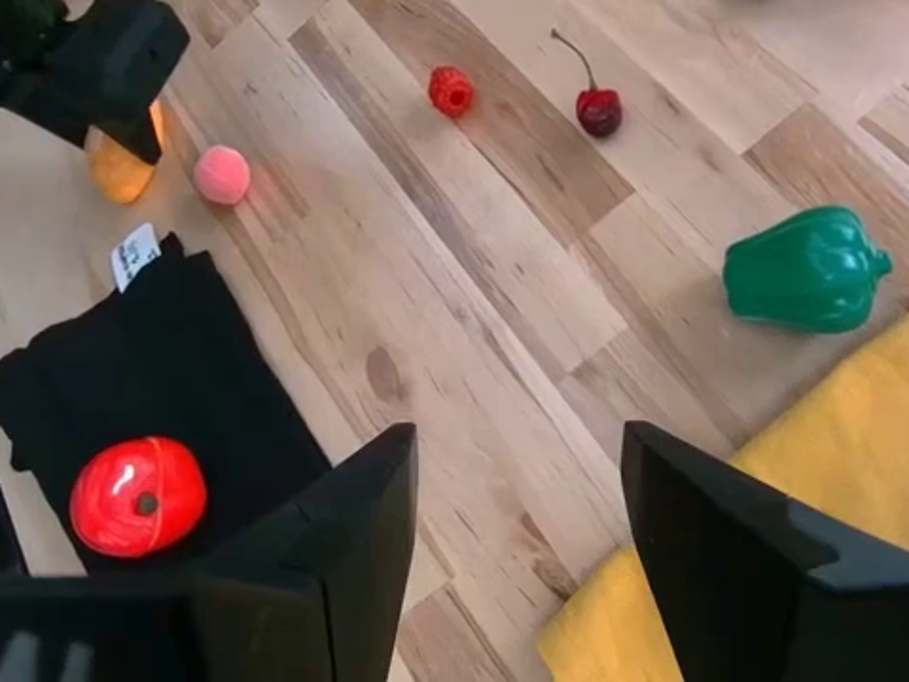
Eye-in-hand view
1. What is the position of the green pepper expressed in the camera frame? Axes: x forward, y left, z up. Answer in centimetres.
22.6, -12.3, 2.6
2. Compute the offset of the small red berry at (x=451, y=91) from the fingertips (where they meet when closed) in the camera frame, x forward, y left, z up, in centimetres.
20.9, 2.0, 14.9
